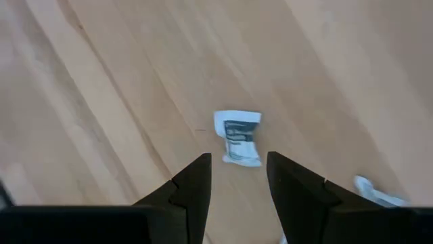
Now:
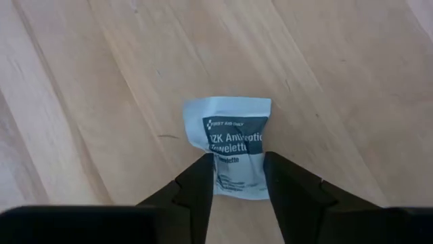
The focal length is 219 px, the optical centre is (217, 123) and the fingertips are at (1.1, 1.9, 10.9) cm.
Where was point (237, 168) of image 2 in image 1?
[239, 148]
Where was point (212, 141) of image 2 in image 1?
[227, 133]
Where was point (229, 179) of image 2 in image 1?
[235, 154]
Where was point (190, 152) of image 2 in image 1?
[212, 138]
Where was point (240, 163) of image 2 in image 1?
[241, 145]
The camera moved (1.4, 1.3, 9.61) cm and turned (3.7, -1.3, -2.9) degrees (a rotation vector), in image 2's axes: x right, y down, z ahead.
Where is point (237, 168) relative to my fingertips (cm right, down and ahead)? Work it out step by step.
Match in image 1: (239, 148)
Lens distortion: small
Corrected for the turn = (239, 148) rotated by (-3.7, 1.3, 2.9) degrees = (243, 164)
Shift in x = 243 − 237 = 6 px, too small to triangulate
Depth ≈ 10.8 cm
Right of the camera = (x − centre x) × depth / focal length = (237 − 217) × 10.8 / 219 = 1.0 cm
Down from the camera = (y − centre y) × depth / focal length = (168 − 123) × 10.8 / 219 = 2.2 cm
From the fingertips = (right, down, depth) − fingertips = (1.0, 2.2, 10.8) − (1.1, 1.9, 10.9) = (-0.1, 0.3, -0.1) cm
Would closing now pinch that exact spot? yes
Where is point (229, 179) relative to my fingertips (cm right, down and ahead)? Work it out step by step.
Match in image 1: (235, 154)
Lens distortion: small
Corrected for the turn = (235, 154) rotated by (-3.7, 1.3, 2.9) degrees = (238, 170)
Shift in x = 238 − 229 = 9 px, too small to triangulate
Depth ≈ 10.9 cm
Right of the camera = (x − centre x) × depth / focal length = (229 − 217) × 10.9 / 219 = 0.6 cm
Down from the camera = (y − centre y) × depth / focal length = (179 − 123) × 10.9 / 219 = 2.8 cm
From the fingertips = (right, down, depth) − fingertips = (0.6, 2.8, 10.9) − (1.1, 1.9, 10.9) = (-0.5, 0.9, 0.0) cm
Would closing now pinch that exact spot? yes
